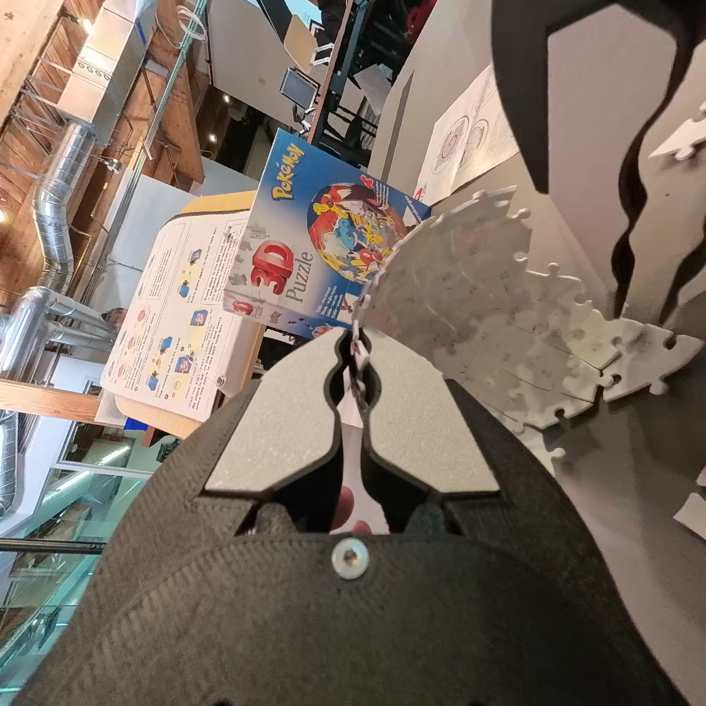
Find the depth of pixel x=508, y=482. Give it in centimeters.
6.5 centimetres
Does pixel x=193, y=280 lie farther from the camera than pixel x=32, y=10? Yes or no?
no
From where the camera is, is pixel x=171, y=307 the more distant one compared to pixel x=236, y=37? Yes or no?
no
